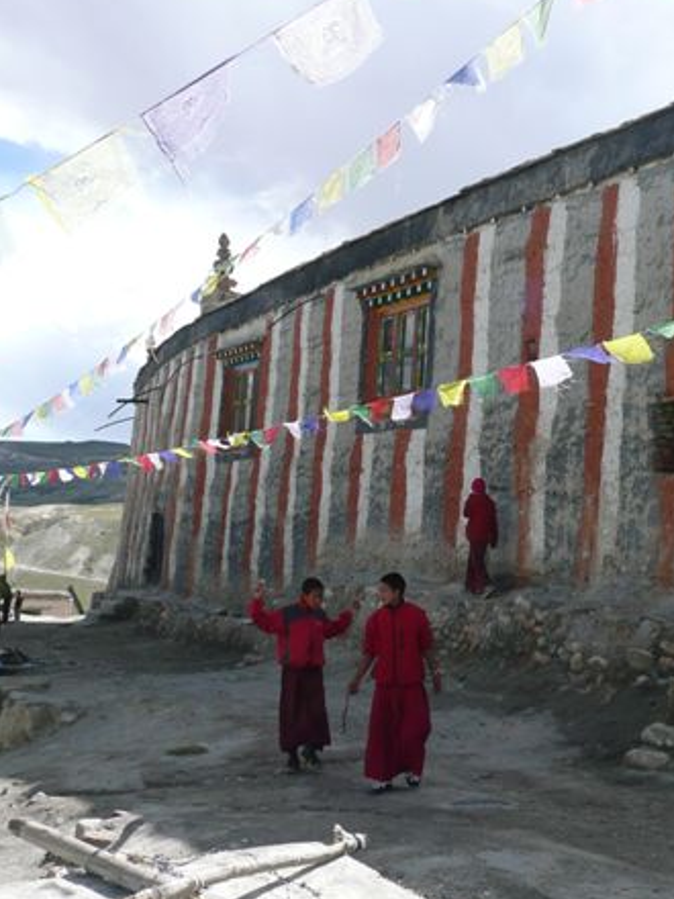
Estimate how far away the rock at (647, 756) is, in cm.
679.7
